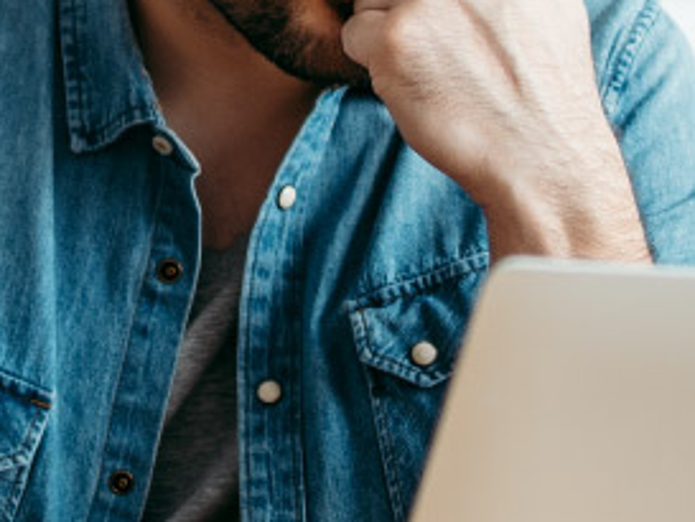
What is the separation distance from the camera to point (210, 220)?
4.39ft

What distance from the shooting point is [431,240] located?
1306 millimetres

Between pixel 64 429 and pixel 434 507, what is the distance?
57cm

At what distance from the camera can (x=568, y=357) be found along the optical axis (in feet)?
2.24

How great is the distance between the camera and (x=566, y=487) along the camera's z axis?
705mm

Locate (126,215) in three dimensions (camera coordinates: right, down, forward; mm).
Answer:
(-108, -22, 1285)

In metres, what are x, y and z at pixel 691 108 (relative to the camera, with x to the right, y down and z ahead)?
(0.17, -0.08, 1.39)

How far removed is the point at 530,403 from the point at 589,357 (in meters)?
0.02

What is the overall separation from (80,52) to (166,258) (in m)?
0.13

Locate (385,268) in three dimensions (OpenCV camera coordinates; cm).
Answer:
(2, 0, 129)

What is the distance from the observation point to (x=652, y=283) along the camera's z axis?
682 mm

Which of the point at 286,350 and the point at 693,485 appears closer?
the point at 693,485

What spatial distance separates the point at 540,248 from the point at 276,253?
0.64 ft

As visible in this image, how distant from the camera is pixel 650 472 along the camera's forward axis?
71cm

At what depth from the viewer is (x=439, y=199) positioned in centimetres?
132

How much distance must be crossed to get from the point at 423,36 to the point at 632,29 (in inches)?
9.0

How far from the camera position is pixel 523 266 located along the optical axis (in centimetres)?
67

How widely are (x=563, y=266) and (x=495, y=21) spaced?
1.70ft

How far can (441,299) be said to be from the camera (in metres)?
1.30
